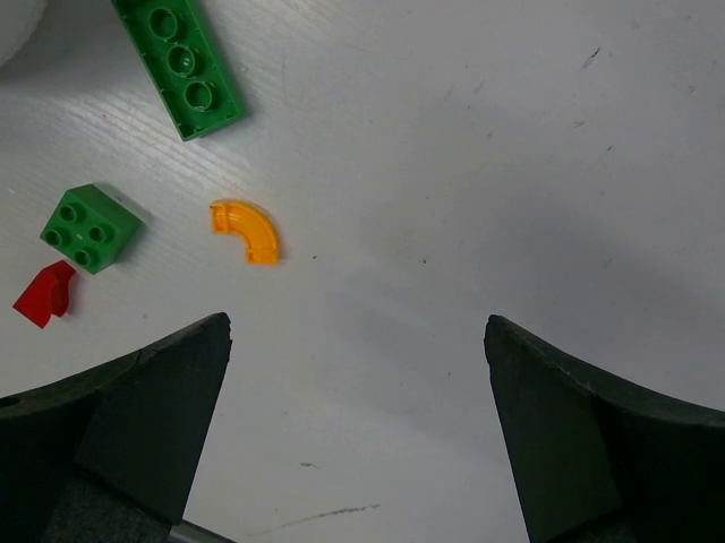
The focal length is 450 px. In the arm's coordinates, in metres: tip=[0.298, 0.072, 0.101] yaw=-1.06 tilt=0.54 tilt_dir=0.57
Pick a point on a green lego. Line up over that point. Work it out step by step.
Green lego: pixel (170, 34)
Going straight down, the gripper lands at: (369, 247)
Error right in the picture ≈ -0.086 m
Error up in the picture ≈ 0.101 m
Picture right, in the arm's axes = (cos(yaw), sin(yaw)) = (cos(-1.06), sin(-1.06)) = (0.489, -0.872)
Picture up, in the arm's axes = (-sin(yaw), cos(yaw)) = (0.872, 0.489)
Move = error right × picture right + error up × picture up = -0.086 × (0.489, -0.872) + 0.101 × (0.872, 0.489) = (0.046, 0.124) m
Target = tip + move = (0.298, 0.072) + (0.046, 0.124) = (0.344, 0.196) m
Distance to move = √(0.046² + 0.124²) = 0.132 m
Lined up already (within 0.02 m)? 0.132 ≥ 0.02, so no
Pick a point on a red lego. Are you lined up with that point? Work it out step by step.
Red lego: pixel (47, 299)
Going straight down, the gripper lands at: (369, 247)
Error right in the picture ≈ -0.173 m
Error up in the picture ≈ -0.026 m
Picture right, in the arm's axes = (cos(yaw), sin(yaw)) = (cos(-1.06), sin(-1.06)) = (0.489, -0.872)
Picture up, in the arm's axes = (-sin(yaw), cos(yaw)) = (0.872, 0.489)
Move = error right × picture right + error up × picture up = -0.173 × (0.489, -0.872) + (-0.026) × (0.872, 0.489) = (-0.107, 0.138) m
Target = tip + move = (0.298, 0.072) + (-0.107, 0.138) = (0.191, 0.210) m
Distance to move = √((-0.107)² + 0.138²) = 0.175 m
Lined up (within 0.02 m)? 0.175 ≥ 0.02, so no
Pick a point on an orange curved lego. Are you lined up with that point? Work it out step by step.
Orange curved lego: pixel (238, 217)
Going straight down, the gripper lands at: (369, 247)
Error right in the picture ≈ -0.066 m
Error up in the picture ≈ 0.017 m
Picture right, in the arm's axes = (cos(yaw), sin(yaw)) = (cos(-1.06), sin(-1.06)) = (0.489, -0.872)
Picture up, in the arm's axes = (-sin(yaw), cos(yaw)) = (0.872, 0.489)
Move = error right × picture right + error up × picture up = -0.066 × (0.489, -0.872) + 0.017 × (0.872, 0.489) = (-0.017, 0.066) m
Target = tip + move = (0.298, 0.072) + (-0.017, 0.066) = (0.281, 0.138) m
Distance to move = √((-0.017)² + 0.066²) = 0.068 m
Lined up (within 0.02 m)? 0.068 ≥ 0.02, so no
